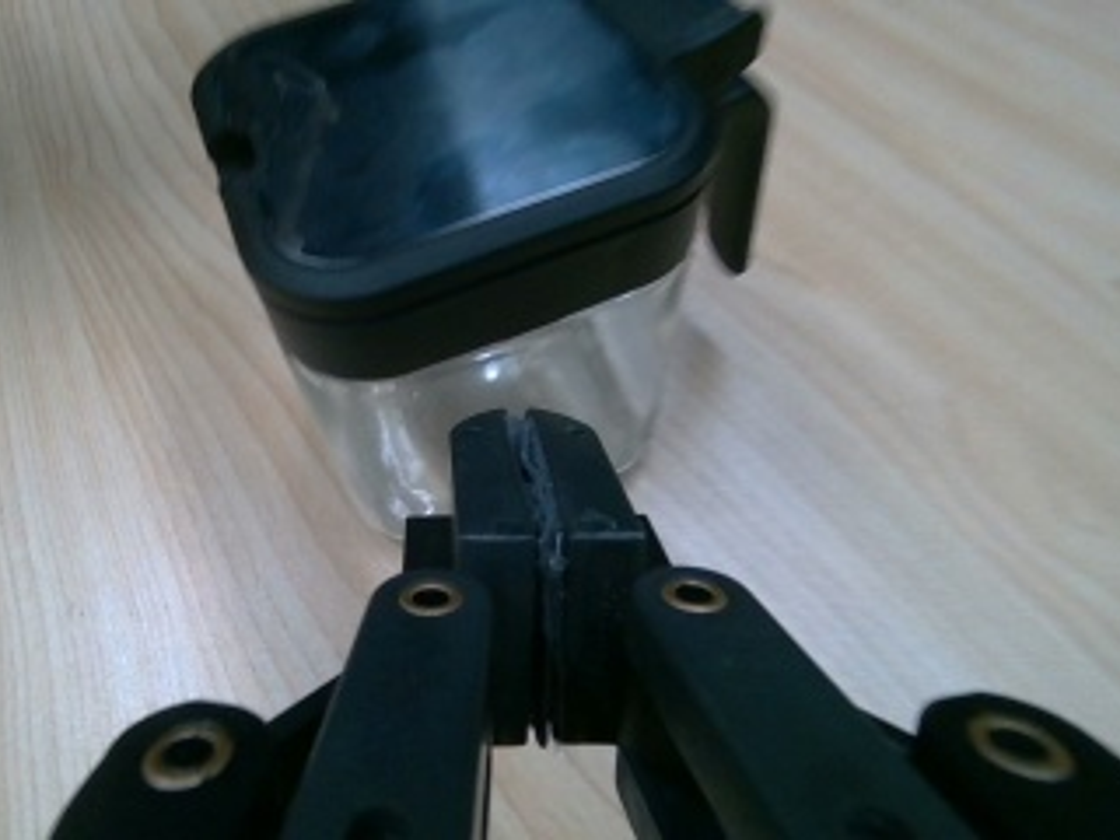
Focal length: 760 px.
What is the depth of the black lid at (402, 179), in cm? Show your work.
Actual size ≈ 7.3 cm
Edge pixels: (237, 231), (694, 88)
Size in pixels = sqrt((694 - 237)^2 + (231 - 88)^2) = 479 px
Distance from the camera = focal length * actual size / size in pixels = 760 * 7.3 / 479 = 11.6 cm
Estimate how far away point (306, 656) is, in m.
0.162
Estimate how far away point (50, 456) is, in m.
0.198
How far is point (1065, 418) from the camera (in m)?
0.175
